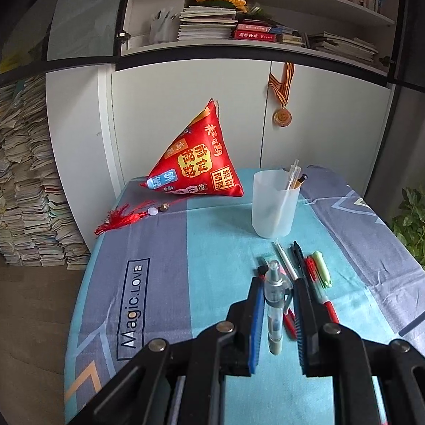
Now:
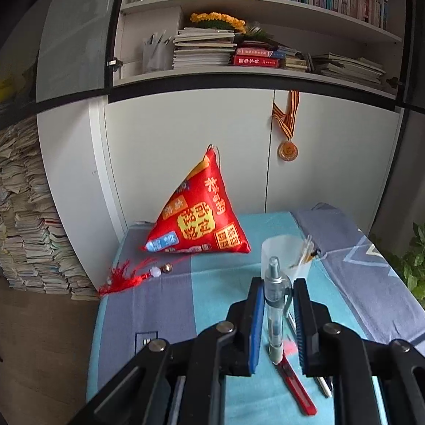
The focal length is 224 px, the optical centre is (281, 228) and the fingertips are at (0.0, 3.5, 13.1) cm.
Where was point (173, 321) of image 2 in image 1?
[166, 249]
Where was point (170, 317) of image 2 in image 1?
[163, 246]
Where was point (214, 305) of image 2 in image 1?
[207, 236]
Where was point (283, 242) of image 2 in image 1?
[274, 175]
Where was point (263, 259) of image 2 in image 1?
[255, 195]
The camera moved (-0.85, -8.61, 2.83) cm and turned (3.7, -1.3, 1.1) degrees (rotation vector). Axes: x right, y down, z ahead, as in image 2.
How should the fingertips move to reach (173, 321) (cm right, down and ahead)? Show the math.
Match in image 1: (166, 249)
Lens distortion: too large to triangulate
Estimated depth ≈ 29.6 cm
Right of the camera ≈ -16.8 cm
Down from the camera ≈ 14.4 cm
From the fingertips = (right, down, depth) − fingertips = (-16.8, 14.4, 29.6) − (0.0, 3.5, 13.1) = (-16.8, 10.9, 16.5) cm
Between the fingers? no
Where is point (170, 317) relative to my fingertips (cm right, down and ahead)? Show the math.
Match in image 1: (163, 246)
Lens distortion: too large to triangulate
Estimated depth ≈ 30.1 cm
Right of the camera ≈ -17.5 cm
Down from the camera ≈ 14.0 cm
From the fingertips = (right, down, depth) − fingertips = (-17.5, 14.0, 30.1) − (0.0, 3.5, 13.1) = (-17.5, 10.5, 17.0) cm
Between the fingers? no
